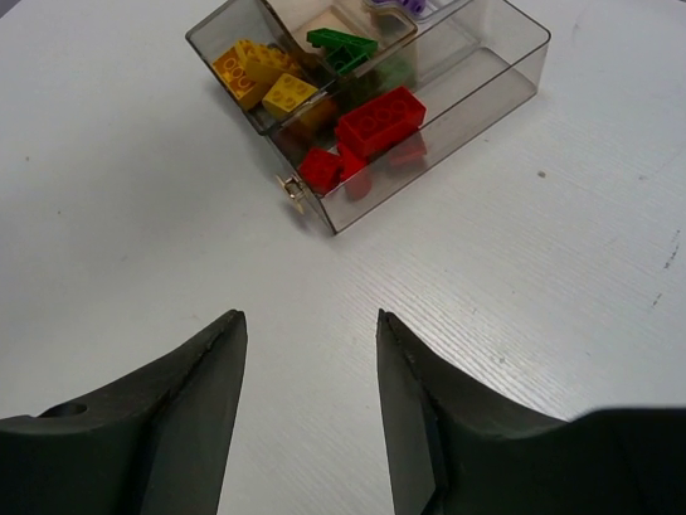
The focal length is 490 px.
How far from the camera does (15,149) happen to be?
1.800 feet

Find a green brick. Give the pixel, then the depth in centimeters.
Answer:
(340, 40), 46.9 centimeters

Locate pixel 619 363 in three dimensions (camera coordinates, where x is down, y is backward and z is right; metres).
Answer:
(0.072, -0.337, 0.189)

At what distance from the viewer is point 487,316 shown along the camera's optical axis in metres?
0.368

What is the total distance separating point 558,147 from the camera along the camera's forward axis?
16.26 inches

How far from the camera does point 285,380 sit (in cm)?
37.8

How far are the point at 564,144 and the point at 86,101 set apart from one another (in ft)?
1.656

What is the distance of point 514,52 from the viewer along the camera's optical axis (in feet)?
1.445

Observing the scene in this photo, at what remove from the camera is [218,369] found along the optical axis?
11.1 cm

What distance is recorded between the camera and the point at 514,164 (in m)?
0.416

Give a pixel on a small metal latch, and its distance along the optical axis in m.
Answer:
[295,189], 0.405 m

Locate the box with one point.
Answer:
(501,66)

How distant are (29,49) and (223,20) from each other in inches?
12.53

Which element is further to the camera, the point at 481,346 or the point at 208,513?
the point at 481,346

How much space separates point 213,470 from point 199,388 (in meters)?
0.025

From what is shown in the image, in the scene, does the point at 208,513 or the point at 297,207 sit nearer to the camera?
the point at 208,513

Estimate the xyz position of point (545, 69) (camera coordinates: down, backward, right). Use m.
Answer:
(-0.168, -0.448, 0.182)

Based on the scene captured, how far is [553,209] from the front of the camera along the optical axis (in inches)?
15.44

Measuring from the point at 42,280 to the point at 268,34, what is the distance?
333 millimetres

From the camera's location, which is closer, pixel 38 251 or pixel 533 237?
pixel 533 237
